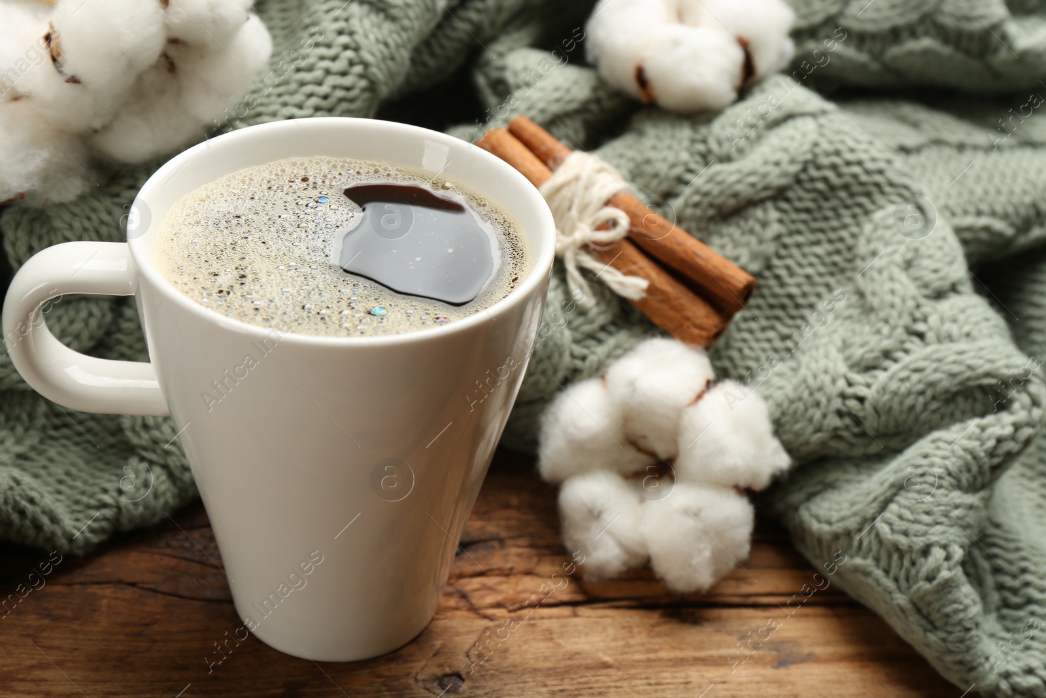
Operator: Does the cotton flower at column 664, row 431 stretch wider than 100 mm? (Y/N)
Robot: N
